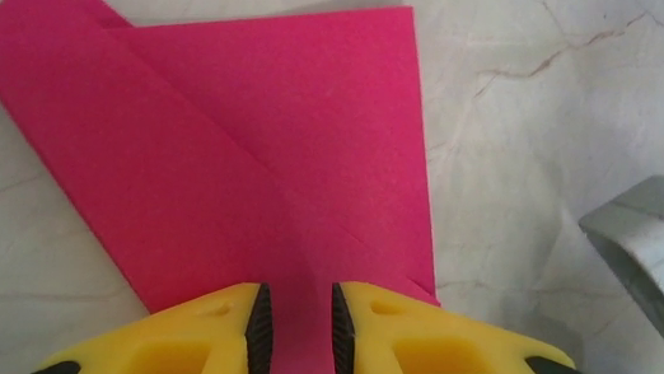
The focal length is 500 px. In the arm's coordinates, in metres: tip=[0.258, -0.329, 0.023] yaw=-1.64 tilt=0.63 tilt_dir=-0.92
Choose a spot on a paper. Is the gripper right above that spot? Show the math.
Paper: pixel (228, 154)
Spot straight below the gripper: (290, 300)
Error right in the image ≈ -0.012 m
Error up in the image ≈ 0.029 m
Image right, in the arm's axes = (cos(yaw), sin(yaw)) = (cos(-1.64), sin(-1.64)) = (-0.069, -0.998)
Image up, in the arm's axes = (-sin(yaw), cos(yaw)) = (0.998, -0.069)
Move = error right × image right + error up × image up = -0.012 × (-0.069, -0.998) + 0.029 × (0.998, -0.069) = (0.030, 0.010) m
New position = tip + move = (0.258, -0.329) + (0.030, 0.010) = (0.288, -0.319) m
Distance to move = √(0.030² + 0.010²) = 0.032 m
Lined up (within 0.02 m)? 0.032 ≥ 0.02, so no
